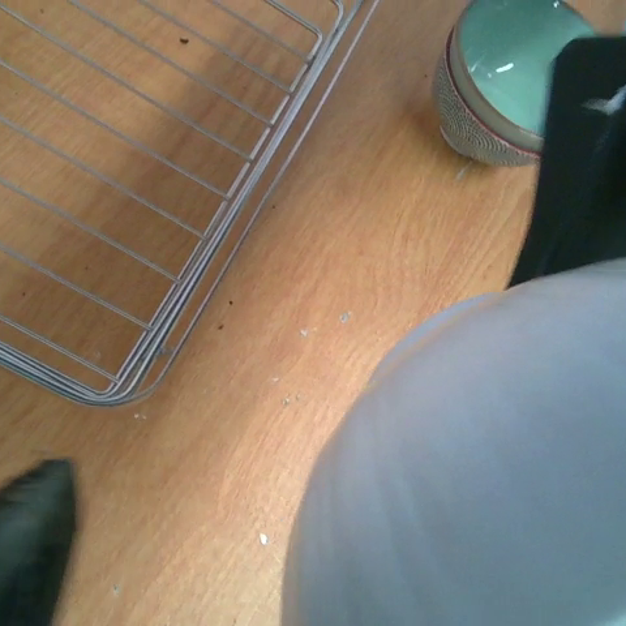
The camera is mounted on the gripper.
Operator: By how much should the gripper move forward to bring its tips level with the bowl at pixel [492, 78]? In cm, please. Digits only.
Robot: 27.7
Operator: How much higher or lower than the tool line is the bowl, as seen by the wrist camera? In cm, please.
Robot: up by 6.3
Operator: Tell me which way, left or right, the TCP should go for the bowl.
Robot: right
